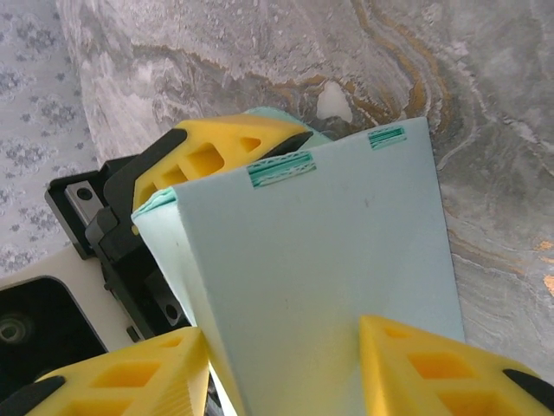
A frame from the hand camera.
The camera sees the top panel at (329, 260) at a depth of 9 cm.
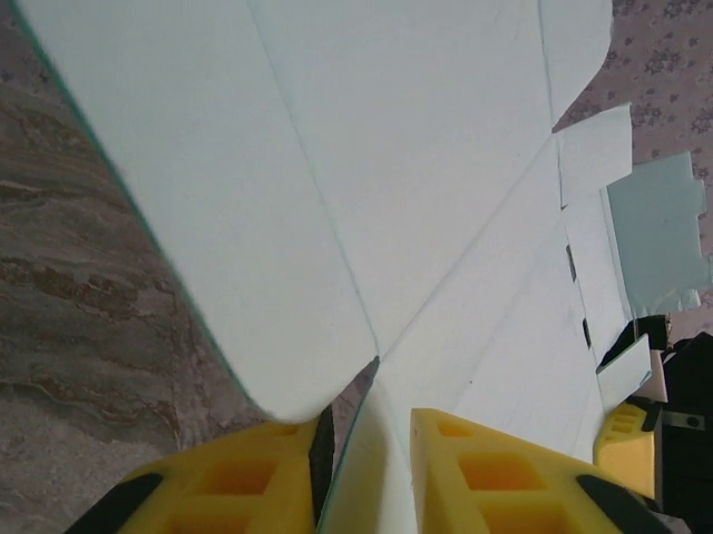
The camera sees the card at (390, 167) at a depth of 10 cm.
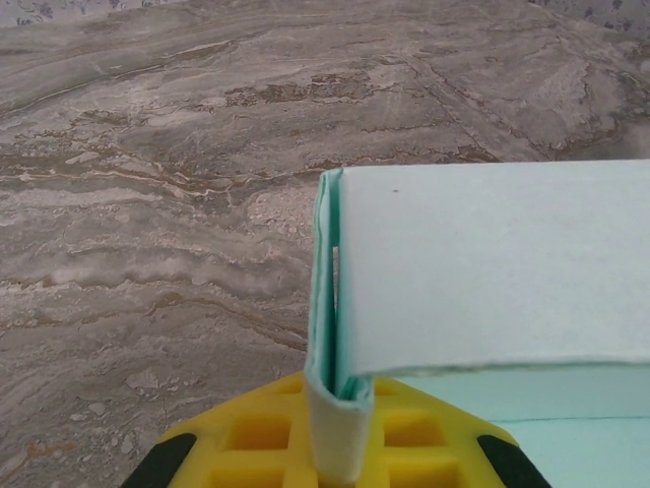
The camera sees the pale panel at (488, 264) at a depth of 5 cm.
